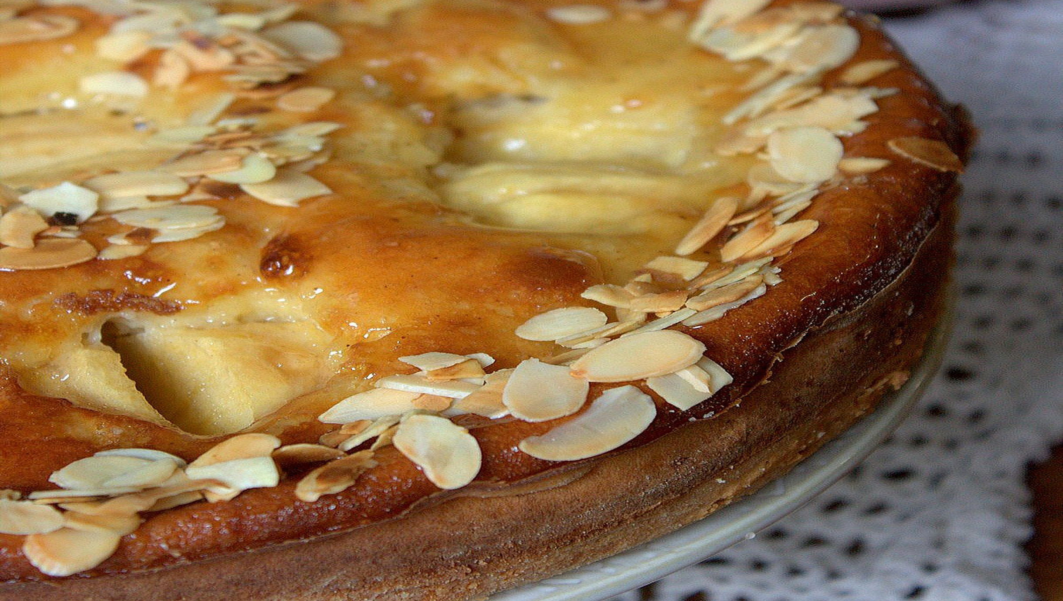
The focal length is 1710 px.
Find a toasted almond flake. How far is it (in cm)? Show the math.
Position in the image: (639, 357)
Opposite edges: (572, 369), (704, 345)
Size in pixels = √((704 - 572)² + (369 - 345)²) = 134 px
Physical size ≈ 2.0 cm
Distance from the camera = focal length × physical size / size in pixels = 1710 × 2.0 / 134 = 25.5 cm
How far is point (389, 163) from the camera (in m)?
0.323
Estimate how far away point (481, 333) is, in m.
0.272
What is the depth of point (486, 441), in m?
0.243
